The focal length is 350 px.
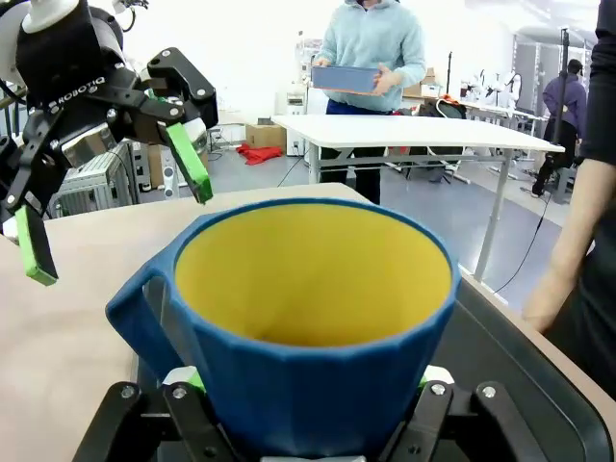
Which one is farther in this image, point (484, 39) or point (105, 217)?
point (484, 39)

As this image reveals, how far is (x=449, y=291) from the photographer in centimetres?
8.0

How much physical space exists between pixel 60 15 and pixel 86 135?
8.0 cm

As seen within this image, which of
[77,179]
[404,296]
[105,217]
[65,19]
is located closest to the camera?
[404,296]

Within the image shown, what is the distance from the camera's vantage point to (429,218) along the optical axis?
103.85 inches

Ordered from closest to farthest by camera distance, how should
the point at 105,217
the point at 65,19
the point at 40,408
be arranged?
the point at 65,19 < the point at 40,408 < the point at 105,217

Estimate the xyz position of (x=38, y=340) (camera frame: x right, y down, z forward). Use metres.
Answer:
(-0.221, 0.083, 0.213)

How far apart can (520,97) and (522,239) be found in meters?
3.718

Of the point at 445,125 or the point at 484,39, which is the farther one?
the point at 484,39

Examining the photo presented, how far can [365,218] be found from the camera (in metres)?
0.112

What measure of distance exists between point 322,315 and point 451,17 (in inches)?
190.92

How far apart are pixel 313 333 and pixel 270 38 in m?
4.452

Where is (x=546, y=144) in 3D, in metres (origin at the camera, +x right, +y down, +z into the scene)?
(1.033, -0.411, 1.225)

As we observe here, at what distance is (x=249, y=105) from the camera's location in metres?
4.011

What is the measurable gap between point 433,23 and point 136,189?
3824mm

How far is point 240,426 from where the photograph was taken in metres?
0.078

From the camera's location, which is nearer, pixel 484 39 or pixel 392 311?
pixel 392 311

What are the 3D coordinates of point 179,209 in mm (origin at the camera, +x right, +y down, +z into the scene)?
(-177, -41, 451)

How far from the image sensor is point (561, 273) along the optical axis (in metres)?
0.336

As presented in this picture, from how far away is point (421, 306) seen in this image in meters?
0.097

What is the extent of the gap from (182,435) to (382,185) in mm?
3401

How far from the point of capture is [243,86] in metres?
3.891

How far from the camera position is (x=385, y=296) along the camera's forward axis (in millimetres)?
114
